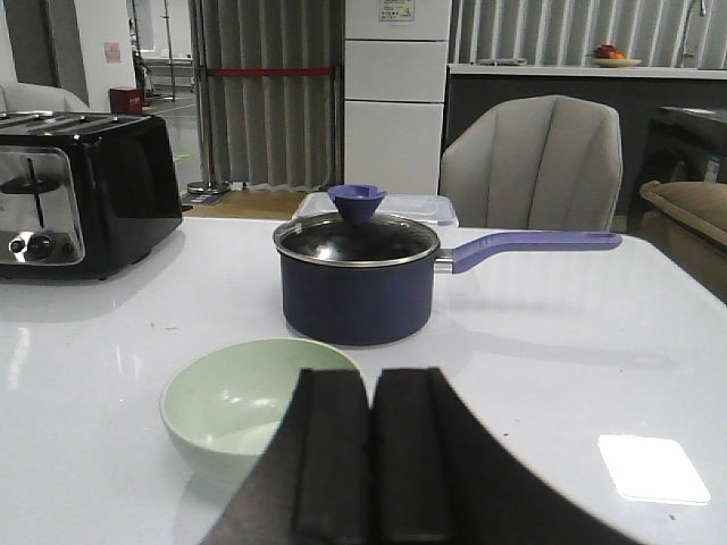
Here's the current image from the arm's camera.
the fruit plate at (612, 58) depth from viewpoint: 2.868 meters
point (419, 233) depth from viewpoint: 0.591 meters
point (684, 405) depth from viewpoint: 0.467 meters
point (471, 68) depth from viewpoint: 2.923 meters
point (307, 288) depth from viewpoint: 0.536 meters
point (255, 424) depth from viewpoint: 0.436 meters
